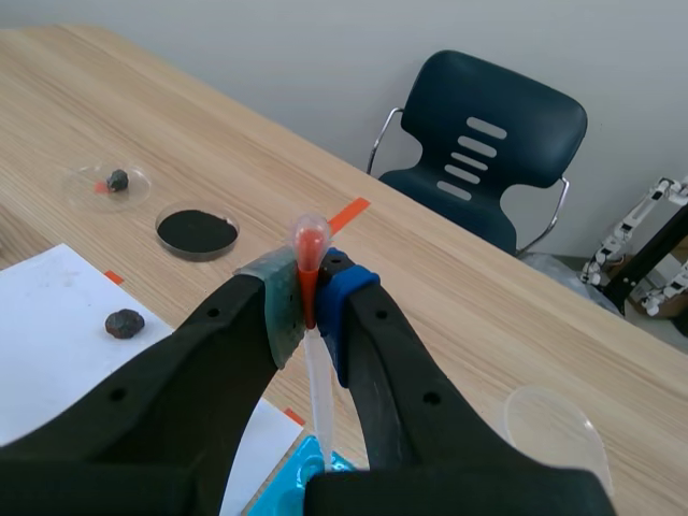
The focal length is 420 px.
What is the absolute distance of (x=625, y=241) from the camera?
64.59 inches

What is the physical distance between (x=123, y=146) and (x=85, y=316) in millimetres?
276

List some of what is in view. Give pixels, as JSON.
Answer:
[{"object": "dropper", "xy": [317, 392]}]

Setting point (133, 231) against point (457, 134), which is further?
point (457, 134)

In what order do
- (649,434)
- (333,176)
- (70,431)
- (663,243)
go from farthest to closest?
(663,243)
(333,176)
(649,434)
(70,431)

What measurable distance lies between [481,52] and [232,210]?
3.194 feet

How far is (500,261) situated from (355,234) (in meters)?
0.210

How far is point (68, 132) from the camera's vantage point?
0.538m

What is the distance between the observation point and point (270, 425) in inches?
13.34

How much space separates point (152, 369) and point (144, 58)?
83.6 centimetres

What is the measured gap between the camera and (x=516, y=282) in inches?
22.10

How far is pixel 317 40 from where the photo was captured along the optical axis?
42.95 inches

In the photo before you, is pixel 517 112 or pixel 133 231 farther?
pixel 517 112

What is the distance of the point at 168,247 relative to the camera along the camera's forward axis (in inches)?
17.49

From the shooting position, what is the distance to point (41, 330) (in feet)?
1.131

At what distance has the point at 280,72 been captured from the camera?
44.80 inches

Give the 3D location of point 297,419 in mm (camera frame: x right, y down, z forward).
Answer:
(-44, 136, 349)

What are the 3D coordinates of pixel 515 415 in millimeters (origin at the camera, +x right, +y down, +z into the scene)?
(125, 121, 317)
